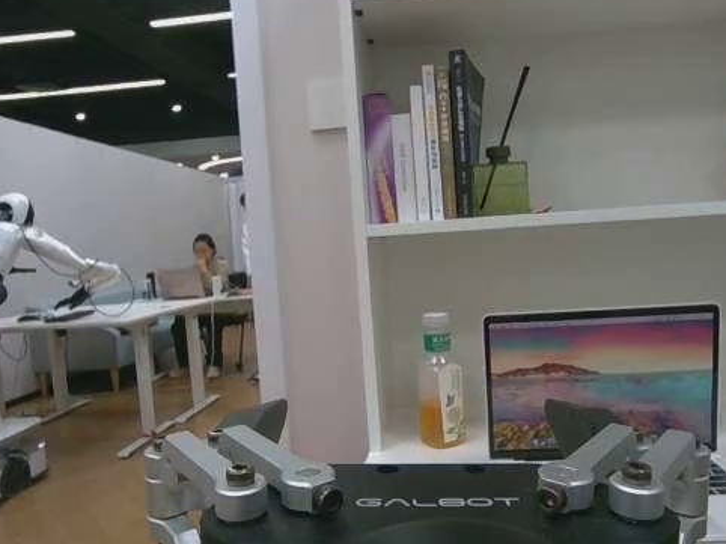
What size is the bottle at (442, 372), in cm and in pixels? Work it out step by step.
Real size ≈ 20.5 cm
Edge pixels: (442, 312), (442, 448)
Size in the image = 448 − 312 = 136 px
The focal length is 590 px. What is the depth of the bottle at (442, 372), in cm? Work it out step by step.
Distance from the camera = focal length × real size ÷ size in the image = 590 × 20.5 ÷ 136 = 88.9 cm
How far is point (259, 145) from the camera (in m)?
1.134
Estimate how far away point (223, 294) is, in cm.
476.1
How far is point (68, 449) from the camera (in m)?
3.291
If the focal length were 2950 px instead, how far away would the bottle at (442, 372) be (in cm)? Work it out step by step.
Distance from the camera = focal length × real size ÷ size in the image = 2950 × 20.5 ÷ 136 = 444.7 cm
